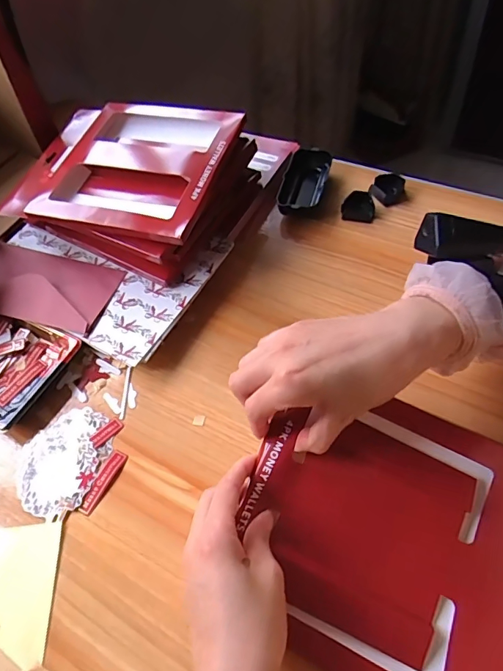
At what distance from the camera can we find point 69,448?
1.350ft

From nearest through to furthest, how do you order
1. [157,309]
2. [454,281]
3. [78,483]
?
1. [454,281]
2. [78,483]
3. [157,309]

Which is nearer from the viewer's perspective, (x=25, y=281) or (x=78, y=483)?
(x=78, y=483)

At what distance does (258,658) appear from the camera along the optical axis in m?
0.241

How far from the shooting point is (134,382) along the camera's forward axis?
44.6 centimetres

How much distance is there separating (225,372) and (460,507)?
0.234 metres

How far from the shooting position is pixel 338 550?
323 mm

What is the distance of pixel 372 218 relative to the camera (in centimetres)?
53.5

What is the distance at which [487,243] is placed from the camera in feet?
1.071

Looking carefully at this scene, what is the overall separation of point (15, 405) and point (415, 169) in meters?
1.817

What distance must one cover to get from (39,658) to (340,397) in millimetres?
293

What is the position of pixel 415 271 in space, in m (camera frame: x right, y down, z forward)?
(0.122, -0.047, 0.327)

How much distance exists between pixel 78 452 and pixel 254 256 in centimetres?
28.4

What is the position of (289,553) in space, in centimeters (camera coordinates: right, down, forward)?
(2.9, 16.0, 32.2)

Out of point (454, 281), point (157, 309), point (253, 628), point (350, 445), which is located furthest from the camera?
point (157, 309)

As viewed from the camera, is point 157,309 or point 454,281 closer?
point 454,281

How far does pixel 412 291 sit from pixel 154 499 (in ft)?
0.893

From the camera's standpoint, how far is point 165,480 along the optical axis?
38.7 centimetres

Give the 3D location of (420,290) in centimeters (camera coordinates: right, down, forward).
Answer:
(12.2, -3.3, 31.8)

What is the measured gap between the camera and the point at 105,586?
346 millimetres

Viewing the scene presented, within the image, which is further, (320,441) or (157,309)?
(157,309)

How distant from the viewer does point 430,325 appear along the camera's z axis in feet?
0.953

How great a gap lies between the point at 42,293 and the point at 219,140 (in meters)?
0.257
